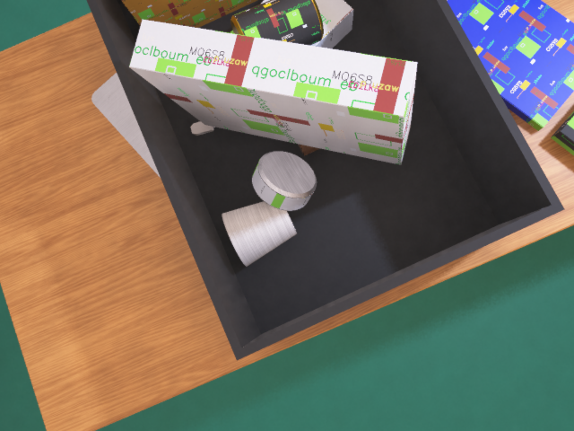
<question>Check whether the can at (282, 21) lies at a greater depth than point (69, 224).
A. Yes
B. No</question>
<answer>B. No</answer>
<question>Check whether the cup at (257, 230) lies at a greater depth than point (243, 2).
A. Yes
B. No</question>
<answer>B. No</answer>
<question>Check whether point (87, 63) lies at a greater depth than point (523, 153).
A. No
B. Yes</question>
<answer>B. Yes</answer>
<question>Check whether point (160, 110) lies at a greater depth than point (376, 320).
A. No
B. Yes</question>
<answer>A. No</answer>
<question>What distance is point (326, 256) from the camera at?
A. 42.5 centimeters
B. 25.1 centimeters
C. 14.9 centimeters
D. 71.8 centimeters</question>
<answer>D. 71.8 centimeters</answer>
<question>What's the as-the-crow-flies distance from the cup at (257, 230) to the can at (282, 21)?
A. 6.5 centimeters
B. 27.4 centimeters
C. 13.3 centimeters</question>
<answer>B. 27.4 centimeters</answer>
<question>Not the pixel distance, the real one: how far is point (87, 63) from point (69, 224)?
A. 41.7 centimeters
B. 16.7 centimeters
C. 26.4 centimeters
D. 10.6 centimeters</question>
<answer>C. 26.4 centimeters</answer>
